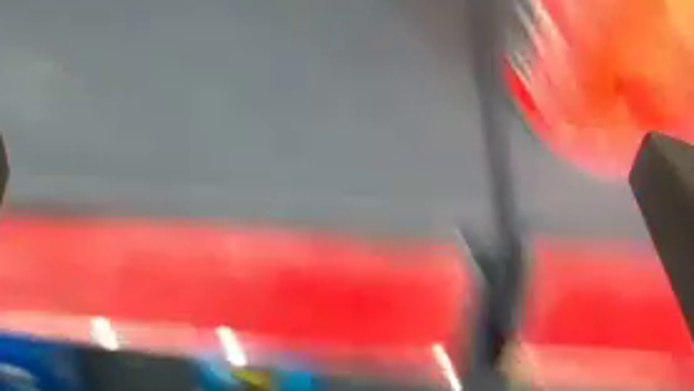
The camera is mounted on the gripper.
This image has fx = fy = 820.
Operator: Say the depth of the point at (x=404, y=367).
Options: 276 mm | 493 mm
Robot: 276 mm
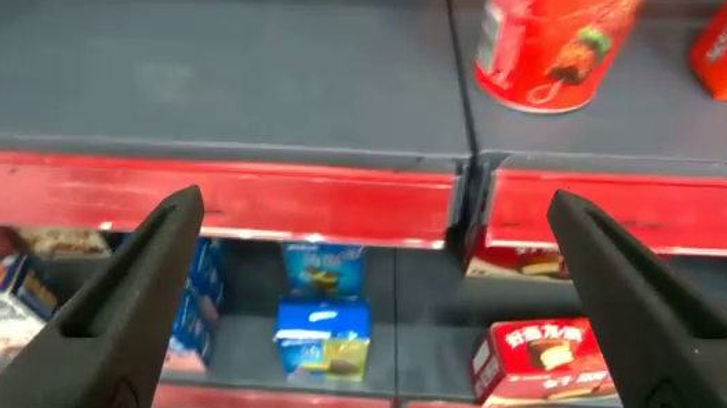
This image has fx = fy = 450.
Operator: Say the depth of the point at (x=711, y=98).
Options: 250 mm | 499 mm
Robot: 250 mm
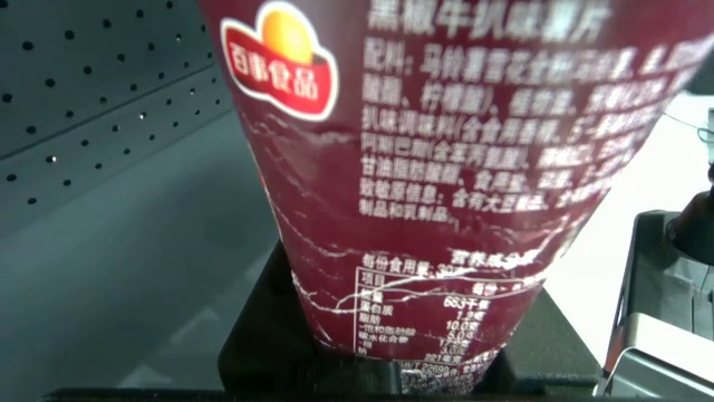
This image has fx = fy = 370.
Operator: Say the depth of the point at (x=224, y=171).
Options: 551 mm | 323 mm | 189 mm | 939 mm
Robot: 323 mm
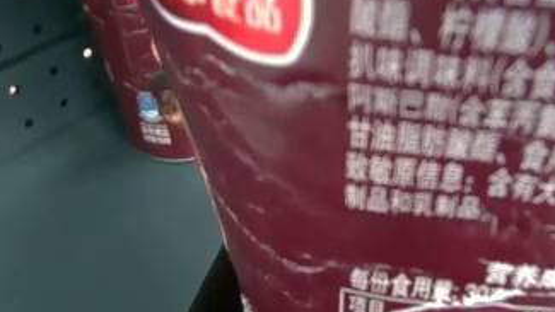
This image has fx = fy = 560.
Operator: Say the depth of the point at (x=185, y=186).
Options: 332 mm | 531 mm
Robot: 332 mm
